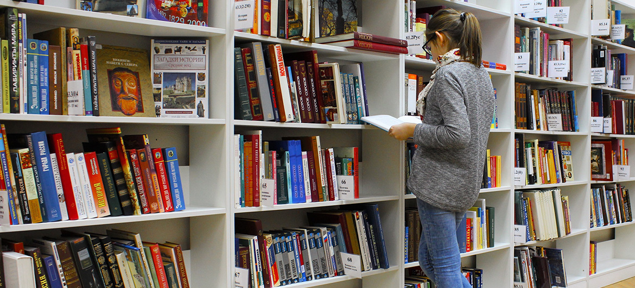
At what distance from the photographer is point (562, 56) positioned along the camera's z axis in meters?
3.49

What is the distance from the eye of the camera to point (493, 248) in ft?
9.71

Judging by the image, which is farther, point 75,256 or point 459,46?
point 459,46

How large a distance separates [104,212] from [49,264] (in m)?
0.21

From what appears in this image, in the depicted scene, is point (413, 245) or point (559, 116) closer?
point (413, 245)

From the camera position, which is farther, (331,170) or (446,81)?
(331,170)

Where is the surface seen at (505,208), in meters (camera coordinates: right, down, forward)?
(1.10, 0.38, 3.09)

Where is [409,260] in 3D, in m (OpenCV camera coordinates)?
(0.44, 0.56, 2.54)

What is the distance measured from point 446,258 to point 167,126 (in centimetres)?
117

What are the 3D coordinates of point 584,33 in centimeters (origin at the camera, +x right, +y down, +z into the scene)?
(184, -76, 364)

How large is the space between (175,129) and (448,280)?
3.90 ft

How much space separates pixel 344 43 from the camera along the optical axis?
86.6 inches

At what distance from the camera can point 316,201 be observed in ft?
7.20

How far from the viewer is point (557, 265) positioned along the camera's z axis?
3428 mm

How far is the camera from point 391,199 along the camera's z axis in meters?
2.43

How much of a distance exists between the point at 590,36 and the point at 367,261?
2.50 metres

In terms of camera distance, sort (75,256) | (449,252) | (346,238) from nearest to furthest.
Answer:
(75,256) → (449,252) → (346,238)

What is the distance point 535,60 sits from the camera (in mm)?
3293

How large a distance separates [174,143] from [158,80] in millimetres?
277

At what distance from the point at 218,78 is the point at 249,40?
22cm

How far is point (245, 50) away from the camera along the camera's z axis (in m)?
1.96

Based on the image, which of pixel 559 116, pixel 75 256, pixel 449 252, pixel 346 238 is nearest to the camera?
pixel 75 256

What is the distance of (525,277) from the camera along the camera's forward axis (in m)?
3.21
